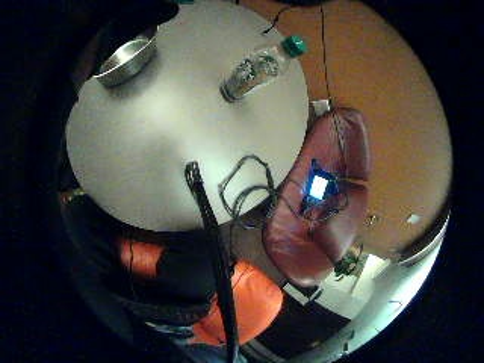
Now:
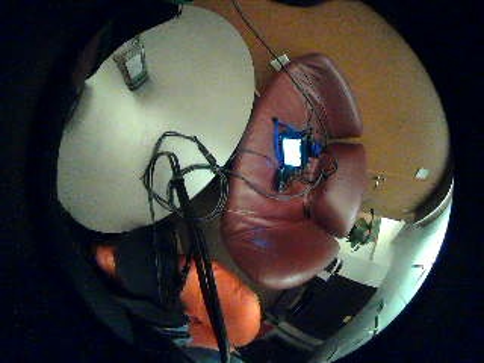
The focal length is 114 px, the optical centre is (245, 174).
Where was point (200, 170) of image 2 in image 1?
[261, 189]
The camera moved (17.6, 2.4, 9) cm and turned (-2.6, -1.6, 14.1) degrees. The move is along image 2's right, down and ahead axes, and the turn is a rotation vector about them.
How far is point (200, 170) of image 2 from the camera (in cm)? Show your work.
Same point in image 1: (261, 189)
Lens distortion: small
Corrected for the turn = (261, 189) rotated by (2.6, 1.6, -14.1) degrees = (267, 179)
Disparity in x = 267 − 200 = 67 px
Pixels from centre = 267 − 245 = 22 px
Depth = (focal length × move right − pixels from centre × move ahead) / disparity = (114 × 17.6 − 22 × 9) / 67 = (2006.4 − 198) / 67 = 1808.4 / 67 = 27.0 cm
